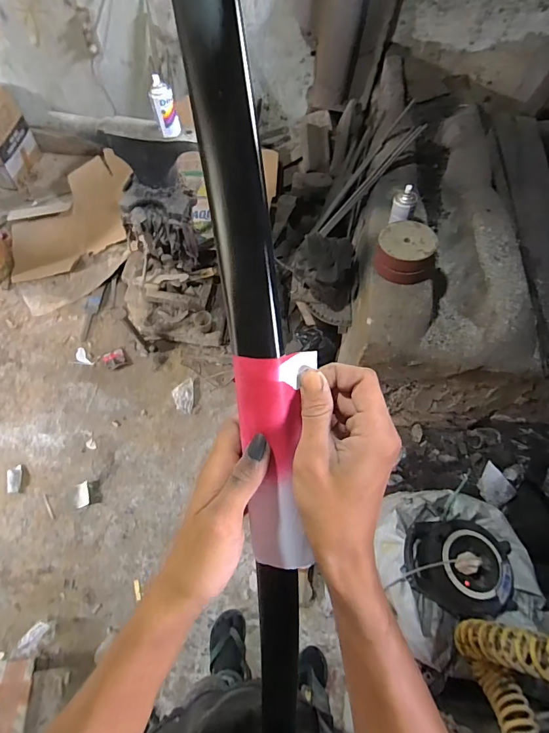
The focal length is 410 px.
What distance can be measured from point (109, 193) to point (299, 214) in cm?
104.8

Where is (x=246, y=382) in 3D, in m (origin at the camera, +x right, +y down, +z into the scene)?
(-0.019, 0.011, 0.276)

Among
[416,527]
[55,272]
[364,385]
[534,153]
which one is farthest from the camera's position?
[55,272]

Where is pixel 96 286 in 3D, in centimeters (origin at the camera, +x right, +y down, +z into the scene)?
(-86.1, -38.9, 199.4)

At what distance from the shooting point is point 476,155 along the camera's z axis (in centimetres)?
141.3

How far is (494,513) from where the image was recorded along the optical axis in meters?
1.070

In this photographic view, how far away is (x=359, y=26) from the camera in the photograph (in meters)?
1.718

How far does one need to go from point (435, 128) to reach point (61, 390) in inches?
75.74

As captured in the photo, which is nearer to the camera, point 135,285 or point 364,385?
point 364,385

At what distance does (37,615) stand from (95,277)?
1.427 m

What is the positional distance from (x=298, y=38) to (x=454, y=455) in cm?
194.3

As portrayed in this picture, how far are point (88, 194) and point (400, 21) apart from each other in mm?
1695

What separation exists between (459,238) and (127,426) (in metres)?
1.409

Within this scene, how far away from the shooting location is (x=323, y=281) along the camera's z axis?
128.7 centimetres

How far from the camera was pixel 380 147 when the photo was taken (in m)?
1.583

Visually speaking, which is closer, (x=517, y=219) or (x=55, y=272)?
(x=517, y=219)

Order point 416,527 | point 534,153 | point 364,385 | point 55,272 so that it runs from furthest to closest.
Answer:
point 55,272 → point 534,153 → point 416,527 → point 364,385

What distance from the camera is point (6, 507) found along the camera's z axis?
1493 mm

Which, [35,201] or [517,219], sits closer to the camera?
[517,219]

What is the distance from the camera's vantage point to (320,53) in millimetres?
1759

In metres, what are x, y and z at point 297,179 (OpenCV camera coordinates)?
(0.103, -0.827, 1.826)

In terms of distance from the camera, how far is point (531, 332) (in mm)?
1165

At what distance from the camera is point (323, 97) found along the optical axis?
183.9 centimetres
